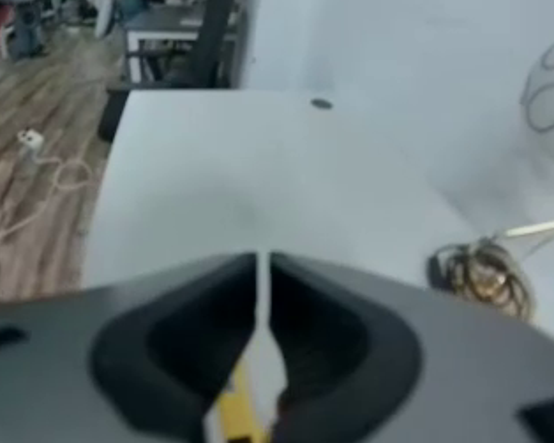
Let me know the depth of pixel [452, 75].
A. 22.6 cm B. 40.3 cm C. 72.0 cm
B. 40.3 cm
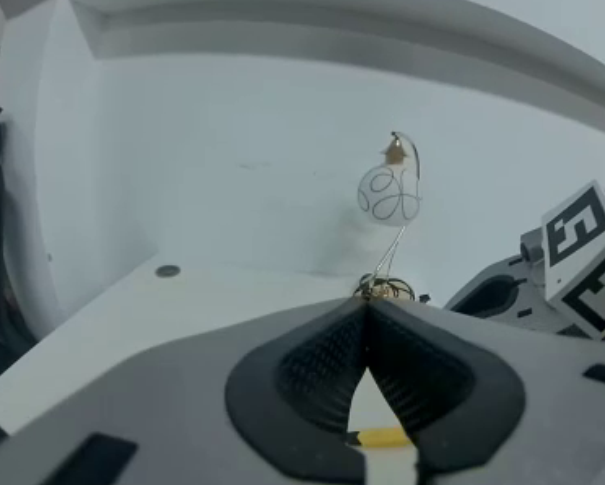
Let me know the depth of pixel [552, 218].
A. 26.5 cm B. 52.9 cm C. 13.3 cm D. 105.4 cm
C. 13.3 cm
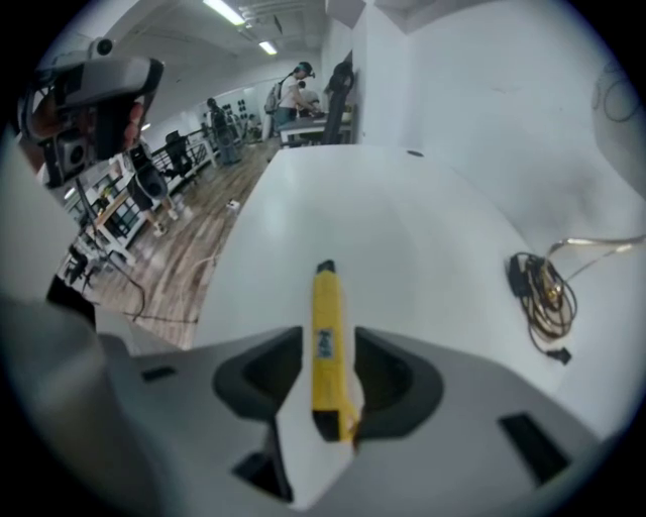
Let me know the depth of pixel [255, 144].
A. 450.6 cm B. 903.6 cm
A. 450.6 cm
